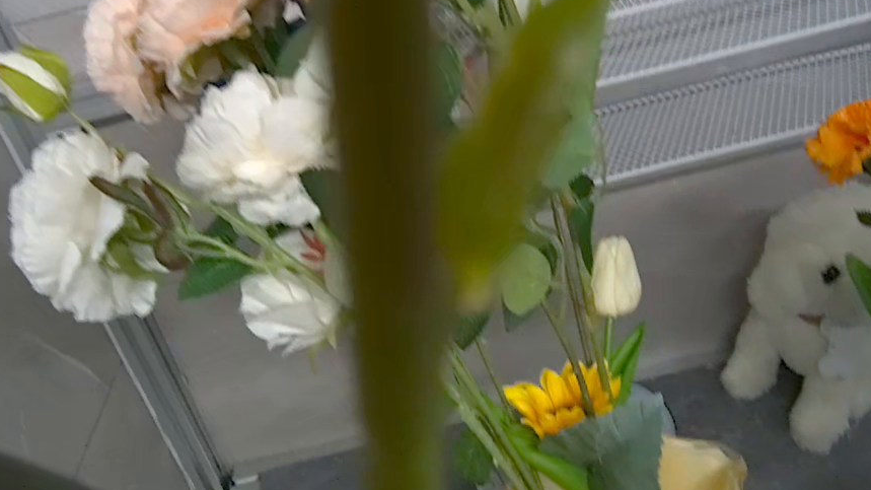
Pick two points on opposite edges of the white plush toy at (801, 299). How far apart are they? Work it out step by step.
Physical span: about 22.8 cm
Opposite edges: (791, 202), (817, 452)
Apparent span = sqrt((817 - 791)^2 + (452 - 202)^2) = 251 px
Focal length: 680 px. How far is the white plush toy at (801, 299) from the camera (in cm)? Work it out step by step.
Distance from the camera = focal length * physical span / apparent span = 680 * 22.8 / 251 = 61.8 cm
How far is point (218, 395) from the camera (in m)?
0.75
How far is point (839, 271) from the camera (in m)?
0.57
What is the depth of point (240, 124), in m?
0.28
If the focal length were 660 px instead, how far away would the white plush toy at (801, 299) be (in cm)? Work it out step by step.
Distance from the camera = focal length * physical span / apparent span = 660 * 22.8 / 251 = 60.0 cm
